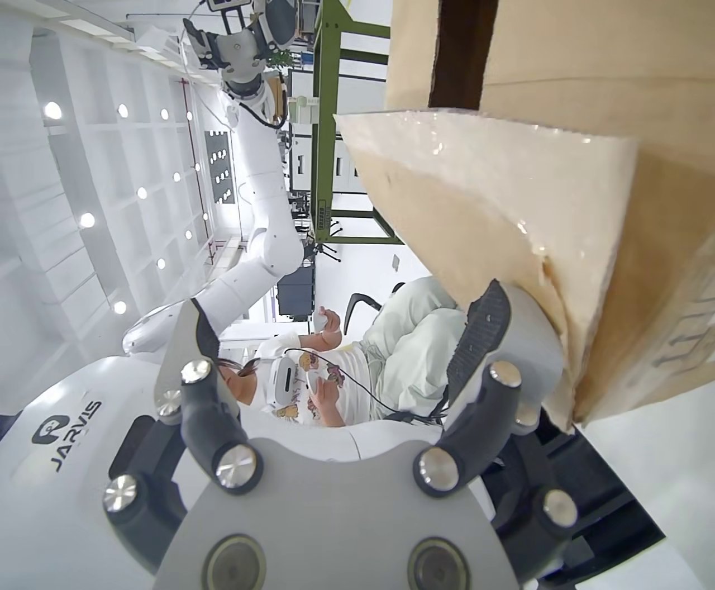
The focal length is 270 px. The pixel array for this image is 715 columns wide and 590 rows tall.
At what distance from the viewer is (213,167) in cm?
632.5

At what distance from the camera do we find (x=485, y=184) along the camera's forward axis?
94mm

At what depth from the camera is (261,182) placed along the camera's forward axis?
532 mm

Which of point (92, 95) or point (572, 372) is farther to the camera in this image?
point (92, 95)

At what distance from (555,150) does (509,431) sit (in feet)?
0.24

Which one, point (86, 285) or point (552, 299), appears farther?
point (86, 285)

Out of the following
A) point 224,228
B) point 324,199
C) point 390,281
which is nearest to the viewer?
point 324,199

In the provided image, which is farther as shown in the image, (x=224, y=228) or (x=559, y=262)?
(x=224, y=228)

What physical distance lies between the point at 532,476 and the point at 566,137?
0.08 meters

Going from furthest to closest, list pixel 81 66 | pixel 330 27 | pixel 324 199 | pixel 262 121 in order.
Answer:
pixel 81 66 → pixel 324 199 → pixel 330 27 → pixel 262 121

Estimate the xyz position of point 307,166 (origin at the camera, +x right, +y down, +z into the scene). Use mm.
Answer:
(-247, -763, 1708)

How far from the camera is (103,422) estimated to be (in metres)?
0.25

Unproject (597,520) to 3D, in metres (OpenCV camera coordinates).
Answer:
(0.486, 0.451, 0.436)

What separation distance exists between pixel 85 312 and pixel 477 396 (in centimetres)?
561.1

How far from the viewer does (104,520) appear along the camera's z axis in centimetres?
20.7

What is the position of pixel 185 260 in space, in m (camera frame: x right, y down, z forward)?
(-3.666, -0.563, 6.082)

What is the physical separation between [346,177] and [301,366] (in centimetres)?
142.9

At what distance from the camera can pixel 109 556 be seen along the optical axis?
196 mm

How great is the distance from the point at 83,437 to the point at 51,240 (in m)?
5.06

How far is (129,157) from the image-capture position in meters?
4.53

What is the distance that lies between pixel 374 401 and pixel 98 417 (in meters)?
0.74

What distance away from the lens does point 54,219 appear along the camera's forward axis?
348.7 centimetres

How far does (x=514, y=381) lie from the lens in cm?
6.9
